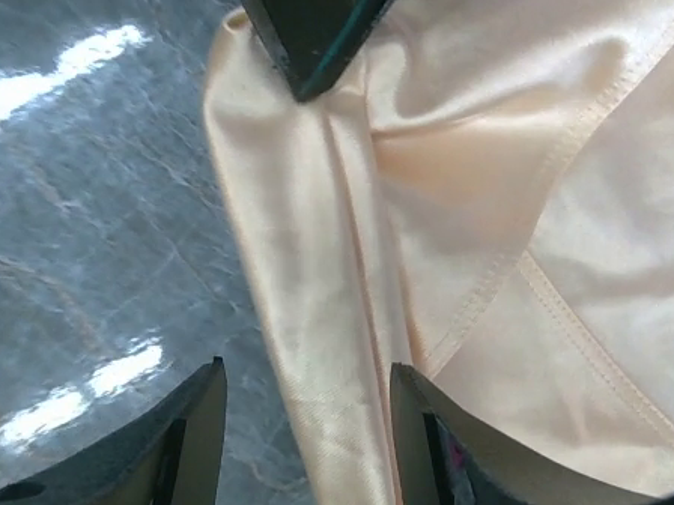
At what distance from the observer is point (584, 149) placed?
0.695ft

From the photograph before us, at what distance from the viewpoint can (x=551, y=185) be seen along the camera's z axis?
0.686ft

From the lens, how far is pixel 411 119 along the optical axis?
19.6cm

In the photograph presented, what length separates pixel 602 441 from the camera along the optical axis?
0.235 metres

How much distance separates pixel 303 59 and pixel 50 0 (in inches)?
3.15

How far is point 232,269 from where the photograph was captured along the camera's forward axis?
196 mm

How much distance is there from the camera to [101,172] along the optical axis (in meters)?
0.183

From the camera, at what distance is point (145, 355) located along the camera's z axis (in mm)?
195

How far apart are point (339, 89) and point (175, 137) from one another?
0.053m

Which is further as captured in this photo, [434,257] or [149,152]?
[434,257]

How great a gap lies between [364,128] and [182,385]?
0.104 m

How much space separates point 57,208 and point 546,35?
166 mm

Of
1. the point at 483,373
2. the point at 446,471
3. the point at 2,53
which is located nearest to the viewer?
the point at 446,471

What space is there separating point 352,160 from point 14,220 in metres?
0.108

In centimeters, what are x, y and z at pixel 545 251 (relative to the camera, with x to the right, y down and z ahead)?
(7.5, 0.0, 21.7)

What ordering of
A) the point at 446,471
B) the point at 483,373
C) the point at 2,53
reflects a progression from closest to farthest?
the point at 446,471, the point at 2,53, the point at 483,373

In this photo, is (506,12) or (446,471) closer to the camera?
(446,471)

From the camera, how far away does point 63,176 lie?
0.182 m

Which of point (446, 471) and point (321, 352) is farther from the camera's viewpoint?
point (321, 352)

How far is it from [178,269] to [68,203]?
40 millimetres

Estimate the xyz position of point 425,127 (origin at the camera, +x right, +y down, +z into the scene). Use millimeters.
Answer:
(29, -41, 197)

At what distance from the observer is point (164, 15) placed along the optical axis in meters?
0.180

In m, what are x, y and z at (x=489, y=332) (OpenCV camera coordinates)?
(0.056, 0.030, 0.218)
